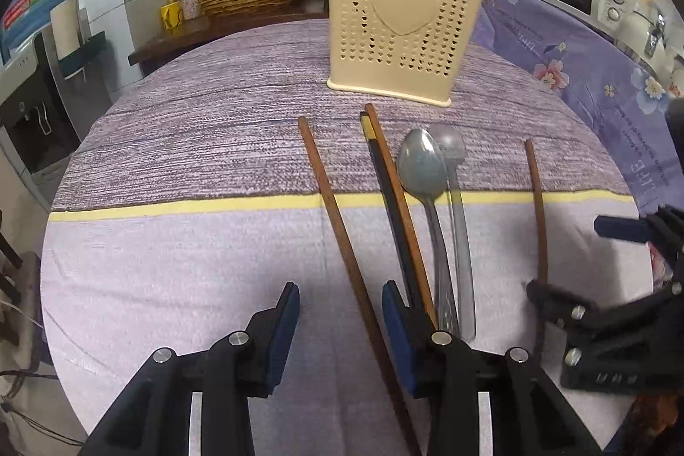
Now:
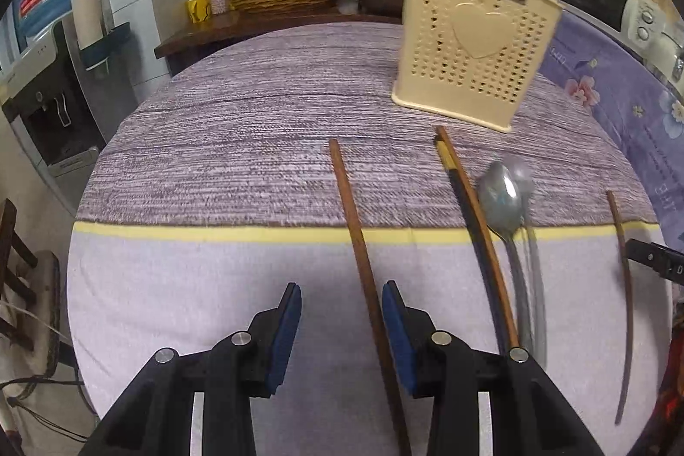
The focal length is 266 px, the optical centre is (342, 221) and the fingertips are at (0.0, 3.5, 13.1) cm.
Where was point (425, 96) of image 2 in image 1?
[357, 77]
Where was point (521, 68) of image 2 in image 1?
[451, 40]
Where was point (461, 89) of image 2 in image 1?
[391, 67]
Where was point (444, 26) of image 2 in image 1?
[366, 8]
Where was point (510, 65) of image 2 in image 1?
[439, 39]
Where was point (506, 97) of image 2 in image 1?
[439, 71]
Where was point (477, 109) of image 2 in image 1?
[410, 86]
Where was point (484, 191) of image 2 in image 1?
[402, 158]
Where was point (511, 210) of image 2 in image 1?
[431, 175]
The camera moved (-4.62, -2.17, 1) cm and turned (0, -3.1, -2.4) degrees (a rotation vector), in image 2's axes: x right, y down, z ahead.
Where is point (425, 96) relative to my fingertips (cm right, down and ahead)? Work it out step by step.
Match in image 1: (357, 77)
Lens distortion: too large to triangulate
Depth by eye ≈ 22.8 cm
Right of the camera ≈ 8.1 cm
Down from the camera ≈ -12.1 cm
Offset = (right, down, depth) - fingertips = (8.1, -12.1, 22.8) - (0.0, 3.5, 13.1) = (8.1, -15.6, 9.7) cm
Between the fingers? no
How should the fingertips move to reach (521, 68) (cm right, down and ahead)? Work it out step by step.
Match in image 1: (451, 40)
Lens distortion: too large to triangulate
Depth by eye ≈ 16.9 cm
Right of the camera ≈ 16.2 cm
Down from the camera ≈ -13.8 cm
Offset = (right, down, depth) - fingertips = (16.2, -13.8, 16.9) - (0.0, 3.5, 13.1) = (16.2, -17.3, 3.8) cm
Between the fingers? no
